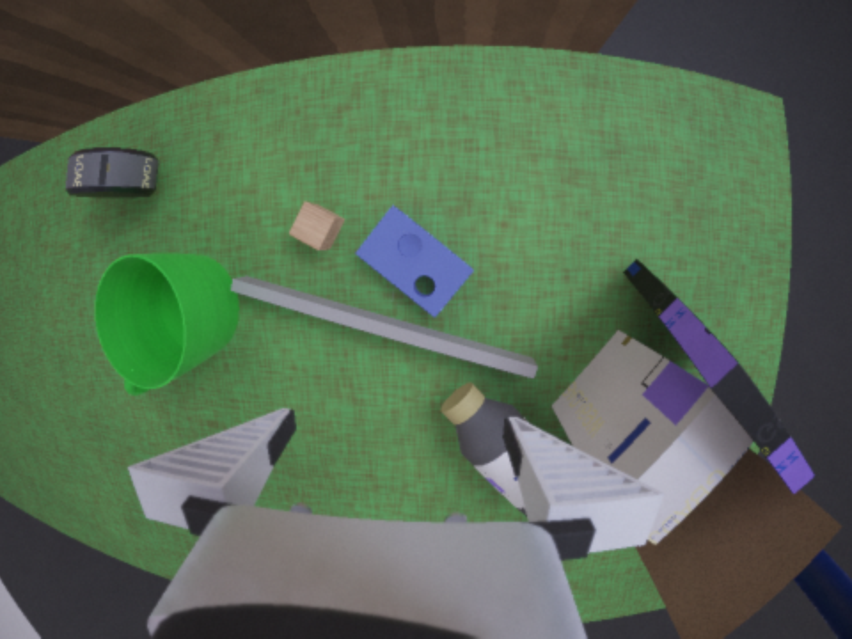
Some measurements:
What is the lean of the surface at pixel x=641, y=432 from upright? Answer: approximately 0 degrees
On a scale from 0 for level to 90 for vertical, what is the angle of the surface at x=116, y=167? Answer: approximately 53 degrees
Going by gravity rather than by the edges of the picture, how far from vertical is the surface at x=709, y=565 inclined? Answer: approximately 0 degrees
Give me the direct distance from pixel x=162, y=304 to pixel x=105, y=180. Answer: approximately 13 centimetres
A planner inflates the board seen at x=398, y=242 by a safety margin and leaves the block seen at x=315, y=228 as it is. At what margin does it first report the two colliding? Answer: approximately 2 centimetres
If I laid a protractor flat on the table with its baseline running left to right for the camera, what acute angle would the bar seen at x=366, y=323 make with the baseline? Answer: approximately 15 degrees
